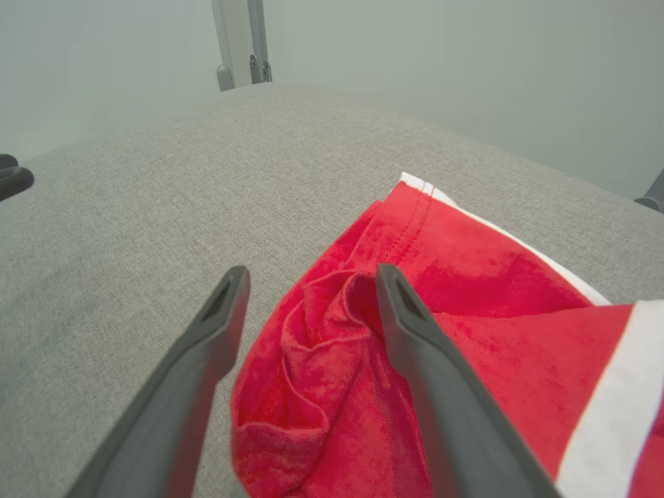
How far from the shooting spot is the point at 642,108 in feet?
1.584

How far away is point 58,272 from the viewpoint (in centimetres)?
22.5

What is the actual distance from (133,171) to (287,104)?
8.25 inches

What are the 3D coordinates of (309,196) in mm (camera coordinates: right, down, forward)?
(-18, -43, 280)

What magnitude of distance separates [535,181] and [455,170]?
0.071 metres

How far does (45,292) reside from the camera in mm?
215

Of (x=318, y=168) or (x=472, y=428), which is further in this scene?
(x=318, y=168)

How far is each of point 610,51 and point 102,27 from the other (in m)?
0.869

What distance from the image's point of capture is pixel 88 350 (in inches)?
7.32

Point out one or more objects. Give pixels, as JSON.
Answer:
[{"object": "bunched red cloth", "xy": [481, 298]}]

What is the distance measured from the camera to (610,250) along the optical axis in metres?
0.250

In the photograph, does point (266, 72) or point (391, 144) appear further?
point (266, 72)

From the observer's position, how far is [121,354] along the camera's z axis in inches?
7.23

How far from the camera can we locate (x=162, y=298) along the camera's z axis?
20.8cm

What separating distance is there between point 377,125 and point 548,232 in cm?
21.0

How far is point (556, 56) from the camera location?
520mm

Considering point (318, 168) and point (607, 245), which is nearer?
point (607, 245)

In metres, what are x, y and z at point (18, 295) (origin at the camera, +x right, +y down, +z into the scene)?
(-0.219, 0.033, 0.214)
